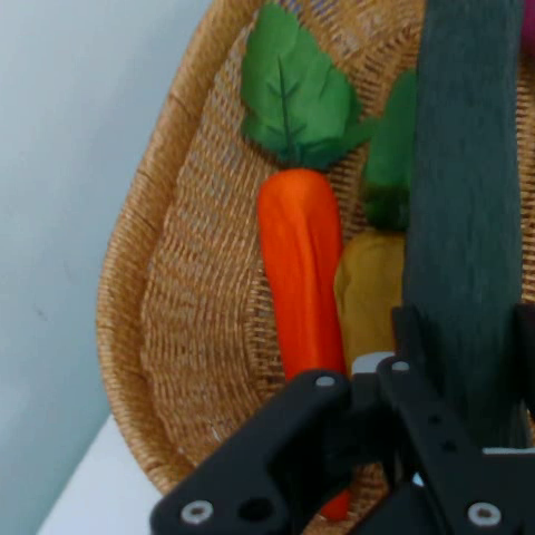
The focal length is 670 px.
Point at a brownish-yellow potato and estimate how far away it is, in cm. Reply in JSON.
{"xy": [368, 295], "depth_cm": 29.7}
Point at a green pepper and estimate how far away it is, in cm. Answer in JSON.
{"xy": [390, 157], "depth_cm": 31.2}
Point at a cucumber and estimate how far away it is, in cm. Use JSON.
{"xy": [465, 188], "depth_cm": 19.8}
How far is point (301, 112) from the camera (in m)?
0.371
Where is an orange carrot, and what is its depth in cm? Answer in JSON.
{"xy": [300, 269], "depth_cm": 32.1}
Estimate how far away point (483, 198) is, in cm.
19.7
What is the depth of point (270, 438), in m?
0.123
